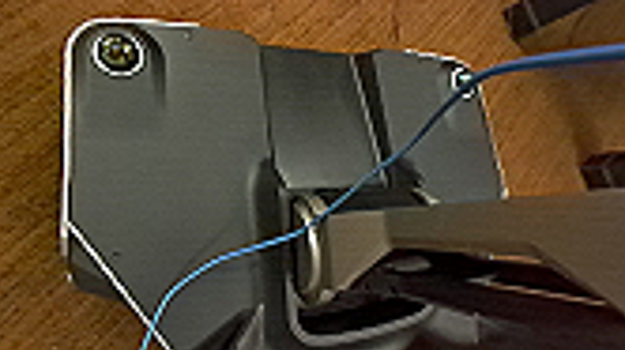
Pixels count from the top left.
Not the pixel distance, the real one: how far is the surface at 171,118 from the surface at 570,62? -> 0.382 m
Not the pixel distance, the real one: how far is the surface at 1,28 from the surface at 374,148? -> 0.651 m
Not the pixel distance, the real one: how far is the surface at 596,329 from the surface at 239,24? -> 0.788 m
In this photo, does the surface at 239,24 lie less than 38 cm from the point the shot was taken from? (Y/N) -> N
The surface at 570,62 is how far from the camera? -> 0.152 m
